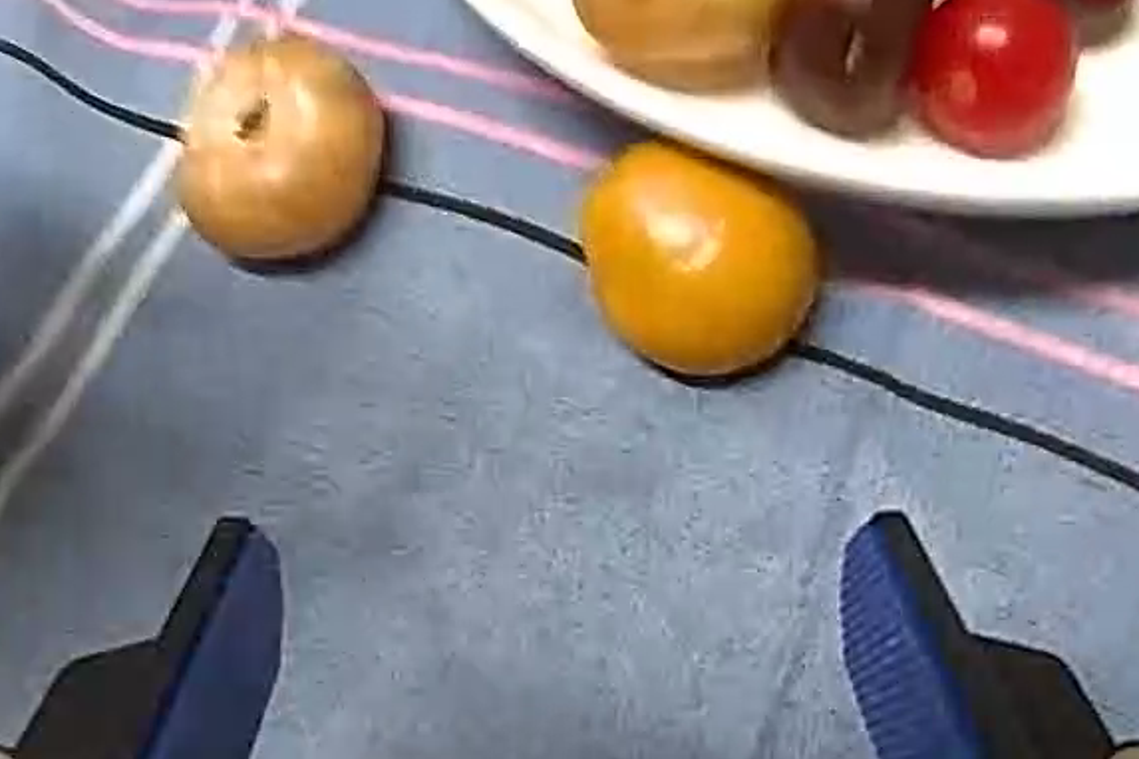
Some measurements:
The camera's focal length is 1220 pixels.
Q: From the camera's view, to catch the big yellow-orange fruit @ (698,257) before it topples sideways into the red tomato-like fruit @ (996,50), put the support on its left or right side?
a) right
b) left
A: a
Q: Exchanging the red tomato-like fruit @ (996,50) with the big yellow-orange fruit @ (698,257), does the red tomato-like fruit @ (996,50) travel toward the image's left or right side?
a) left
b) right
A: a
